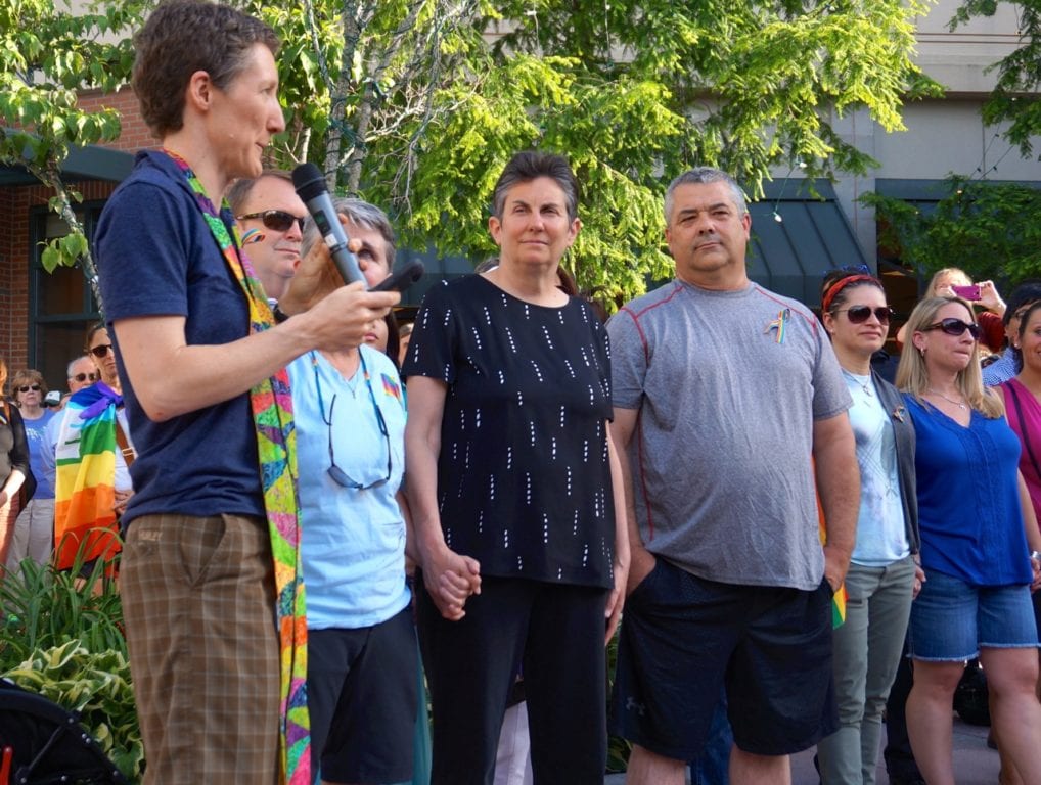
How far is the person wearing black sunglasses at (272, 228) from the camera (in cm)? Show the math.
Edges: (239, 180), (279, 299)
Physical size: about 35.1 cm
Size in pixels = sqrt((279 - 239)^2 + (299 - 180)^2) = 126 px
Focal length: about 1310 px
Depth = focal length * physical size / size in pixels = 1310 * 35.1 / 126 = 364.9 cm
